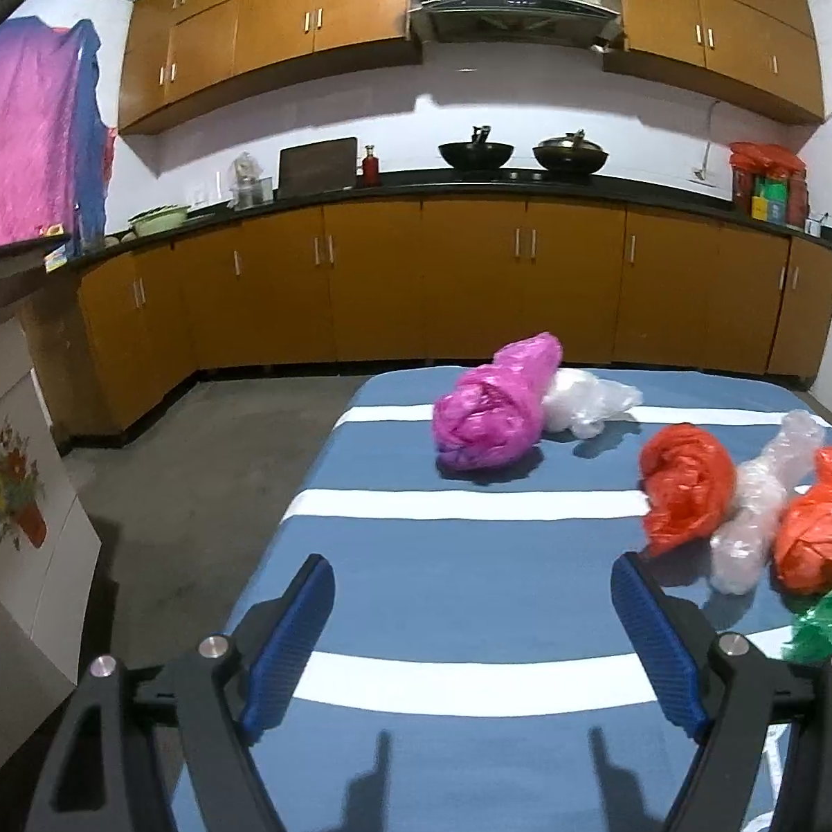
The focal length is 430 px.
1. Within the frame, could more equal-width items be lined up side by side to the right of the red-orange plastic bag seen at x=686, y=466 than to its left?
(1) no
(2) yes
1
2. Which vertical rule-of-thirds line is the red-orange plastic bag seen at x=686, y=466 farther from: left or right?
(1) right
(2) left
2
